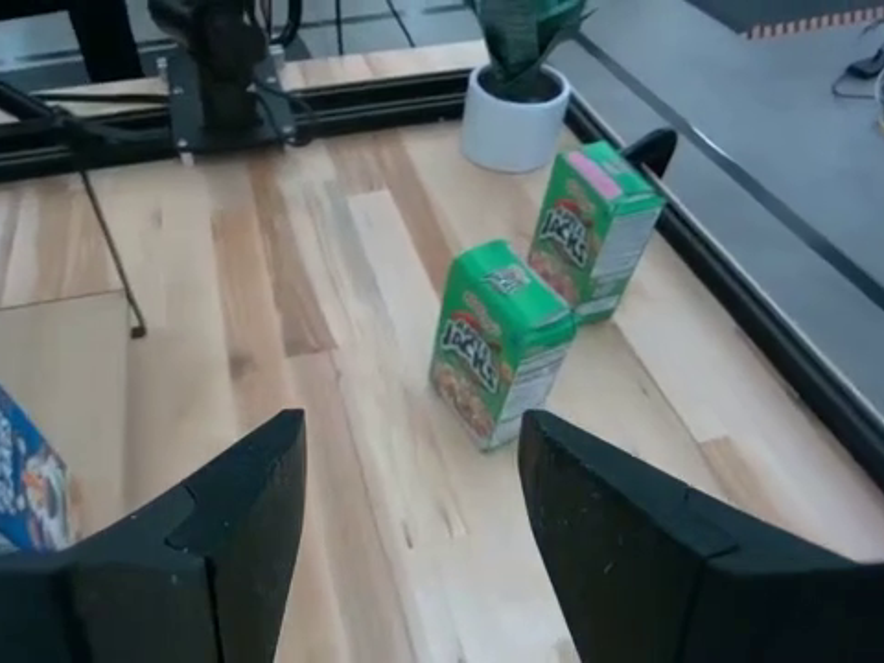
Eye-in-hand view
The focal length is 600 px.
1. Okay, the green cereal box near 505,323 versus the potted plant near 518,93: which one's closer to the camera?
green cereal box
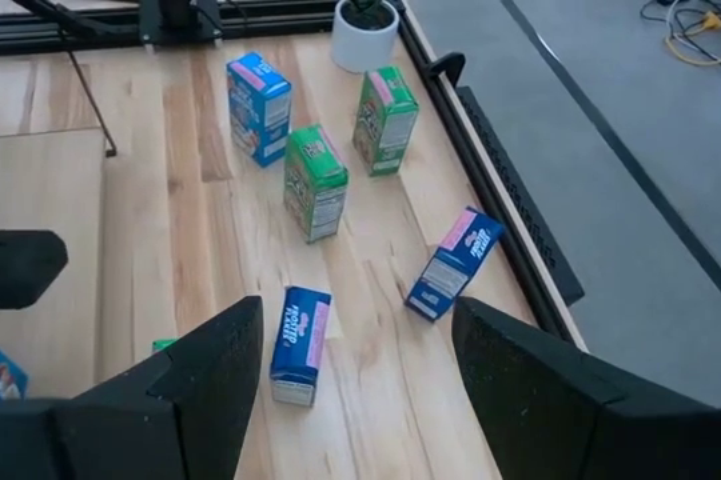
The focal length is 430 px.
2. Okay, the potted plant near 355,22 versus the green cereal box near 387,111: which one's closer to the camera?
green cereal box
